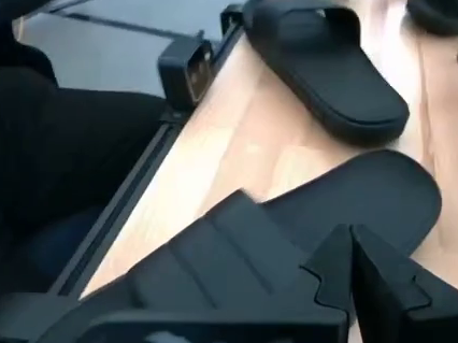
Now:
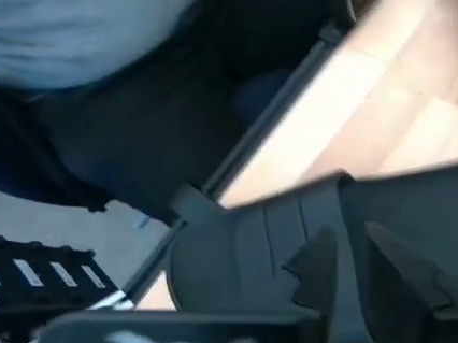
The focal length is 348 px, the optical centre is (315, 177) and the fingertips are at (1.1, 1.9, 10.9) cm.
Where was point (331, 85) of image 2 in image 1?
[189, 153]
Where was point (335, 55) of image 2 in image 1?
[186, 129]
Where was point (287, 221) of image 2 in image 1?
[208, 245]
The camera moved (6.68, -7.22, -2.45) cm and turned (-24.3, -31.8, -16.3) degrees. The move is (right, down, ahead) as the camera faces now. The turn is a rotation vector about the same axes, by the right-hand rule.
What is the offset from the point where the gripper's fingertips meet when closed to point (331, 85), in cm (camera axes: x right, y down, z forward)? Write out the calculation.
In image 1: (189, 153)
Lens distortion: small
Without the rotation = (189, 153) rotated by (24.3, 31.8, 16.3) degrees = (422, -19)
Disparity in y = -19 - 85 = -104 px
Pixels from centre = -19 - 177 = -196 px
Depth = (focal length * move down - pixels from centre * move ahead) / disparity = (348 * (-7.22) - (-196) * (-2.45)) / (-104) = (-2512.56 - 480.2) / (-104) = -2992.76 / (-104) = 28.8 cm
Right of the camera = (x - centre x) * depth / focal length = (331 - 315) * 28.8 / 348 = 1.3 cm
Down from the camera = (y - centre y) * depth / focal length = (85 - 177) * 28.8 / 348 = -7.6 cm
Offset = (right, down, depth) - fingertips = (1.3, -7.6, 28.8) - (1.1, 1.9, 10.9) = (0.2, -9.5, 17.9) cm
Would the fingertips close on that exact spot? no
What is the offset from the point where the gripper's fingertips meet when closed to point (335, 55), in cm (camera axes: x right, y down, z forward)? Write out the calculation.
In image 1: (186, 129)
Lens distortion: small
Without the rotation = (186, 129) rotated by (24.3, 31.8, 16.3) degrees = (427, -50)
Disparity in y = -50 - 55 = -105 px
Pixels from centre = -50 - 177 = -227 px
Depth = (focal length * move down - pixels from centre * move ahead) / disparity = (348 * (-7.22) - (-227) * (-2.45)) / (-105) = (-2512.56 - 556.15) / (-105) = -3068.71 / (-105) = 29.2 cm
Right of the camera = (x - centre x) * depth / focal length = (335 - 315) * 29.2 / 348 = 1.7 cm
Down from the camera = (y - centre y) * depth / focal length = (55 - 177) * 29.2 / 348 = -10.2 cm
Offset = (right, down, depth) - fingertips = (1.7, -10.2, 29.2) - (1.1, 1.9, 10.9) = (0.6, -12.1, 18.3) cm
Would the fingertips close on that exact spot? no
